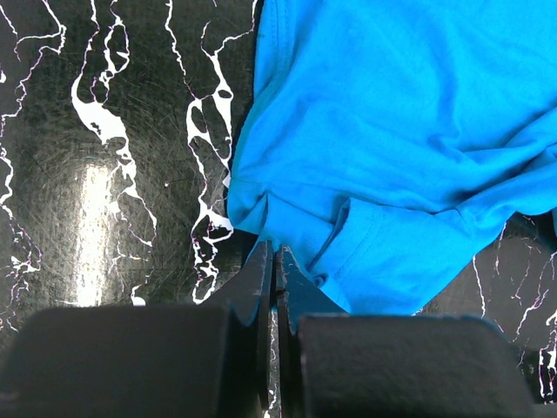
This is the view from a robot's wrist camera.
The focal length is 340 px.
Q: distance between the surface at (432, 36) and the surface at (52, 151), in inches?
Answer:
I get 8.5 inches.
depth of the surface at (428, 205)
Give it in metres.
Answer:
Close to 0.211 metres.
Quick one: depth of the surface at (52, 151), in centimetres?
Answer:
16.3 centimetres from the camera.
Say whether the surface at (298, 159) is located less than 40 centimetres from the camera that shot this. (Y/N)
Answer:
Y
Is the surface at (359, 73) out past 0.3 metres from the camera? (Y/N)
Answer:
N
